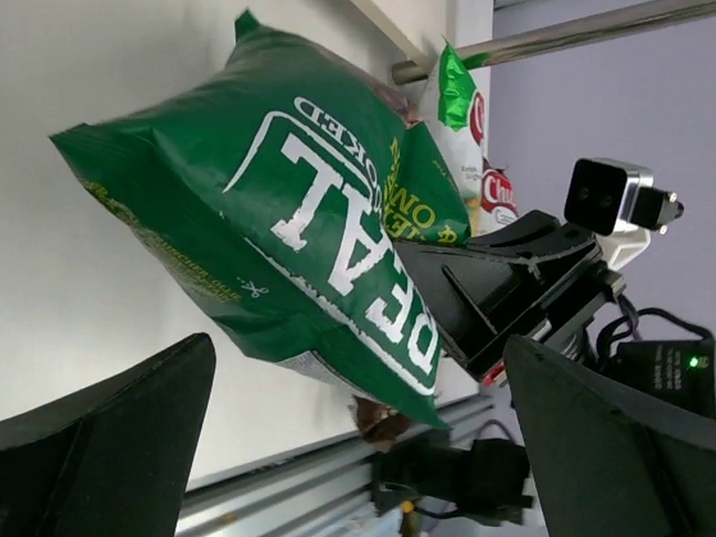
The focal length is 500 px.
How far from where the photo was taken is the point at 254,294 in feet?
0.55

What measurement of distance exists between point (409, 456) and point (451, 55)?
0.43m

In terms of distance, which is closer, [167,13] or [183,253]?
[183,253]

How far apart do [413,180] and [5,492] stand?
0.724ft

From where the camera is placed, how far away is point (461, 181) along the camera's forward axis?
0.50 metres

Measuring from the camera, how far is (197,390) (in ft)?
0.44

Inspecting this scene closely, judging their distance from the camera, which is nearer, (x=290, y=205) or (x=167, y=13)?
(x=290, y=205)

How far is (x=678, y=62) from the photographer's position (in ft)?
2.50

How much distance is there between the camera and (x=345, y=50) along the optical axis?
49.5cm

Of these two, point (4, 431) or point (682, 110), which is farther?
point (682, 110)

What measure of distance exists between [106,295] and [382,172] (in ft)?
0.61

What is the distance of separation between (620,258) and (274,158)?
225mm

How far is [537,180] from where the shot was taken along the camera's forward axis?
34.14 inches

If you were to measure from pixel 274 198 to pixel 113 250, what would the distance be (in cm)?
18.7

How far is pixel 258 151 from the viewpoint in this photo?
154mm

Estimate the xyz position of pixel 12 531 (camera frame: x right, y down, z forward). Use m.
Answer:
(-0.045, 0.034, 0.064)

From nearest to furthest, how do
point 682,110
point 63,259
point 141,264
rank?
1. point 63,259
2. point 141,264
3. point 682,110

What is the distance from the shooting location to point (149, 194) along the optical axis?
0.467 ft

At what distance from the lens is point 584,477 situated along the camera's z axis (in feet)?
0.32

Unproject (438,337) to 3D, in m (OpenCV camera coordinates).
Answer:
(0.036, 0.031, 0.224)

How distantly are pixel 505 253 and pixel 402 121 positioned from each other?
0.09 m

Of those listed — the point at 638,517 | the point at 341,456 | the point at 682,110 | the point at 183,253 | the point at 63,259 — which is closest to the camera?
the point at 638,517

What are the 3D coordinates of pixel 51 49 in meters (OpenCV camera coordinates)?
(-0.163, -0.116, 0.270)
